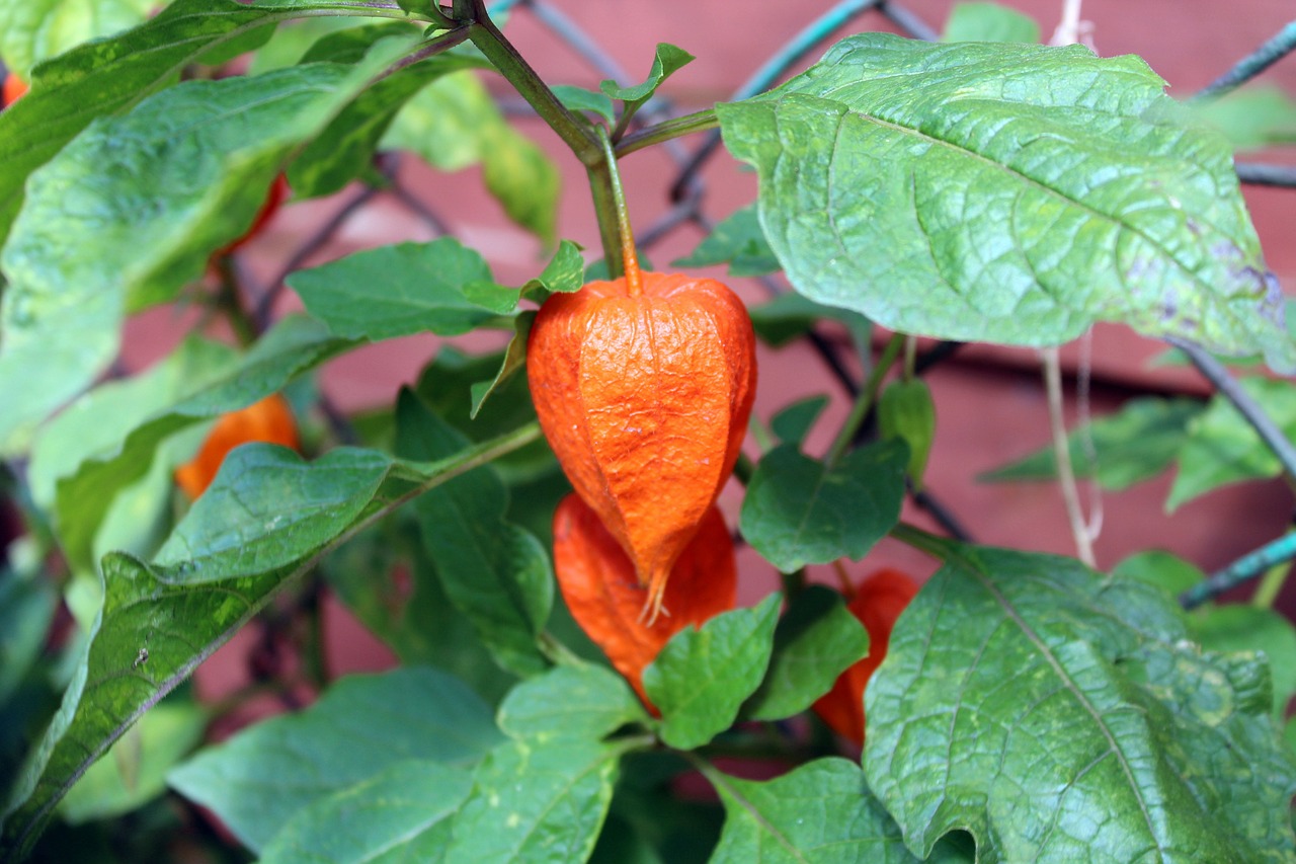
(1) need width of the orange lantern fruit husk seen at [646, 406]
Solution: Roughly 3.4 cm
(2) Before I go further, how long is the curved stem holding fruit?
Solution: Roughly 2.8 cm
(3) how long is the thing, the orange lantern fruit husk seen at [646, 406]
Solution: Roughly 5.3 cm
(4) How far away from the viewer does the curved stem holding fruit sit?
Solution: Roughly 21.3 cm
